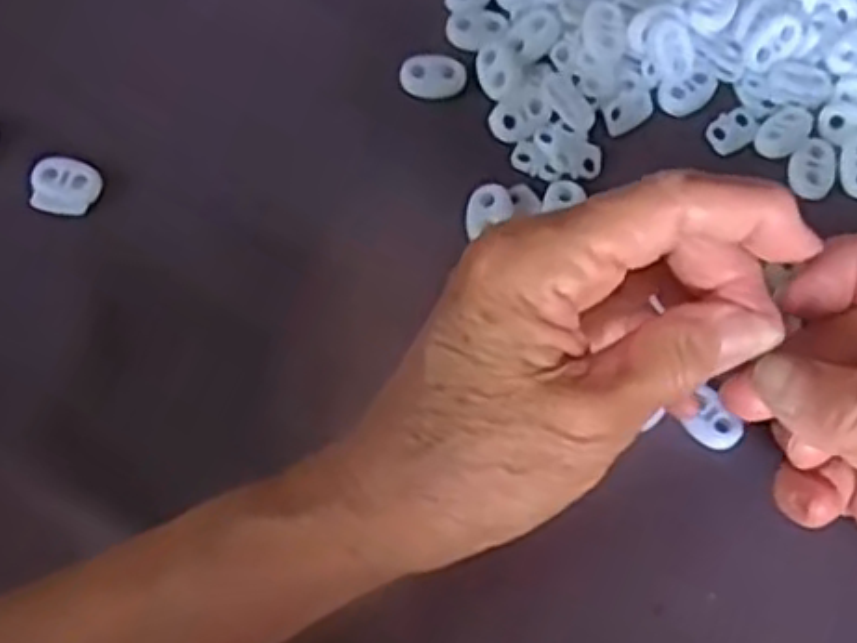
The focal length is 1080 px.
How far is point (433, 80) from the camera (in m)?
0.368
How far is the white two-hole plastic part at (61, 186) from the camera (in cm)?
35.6
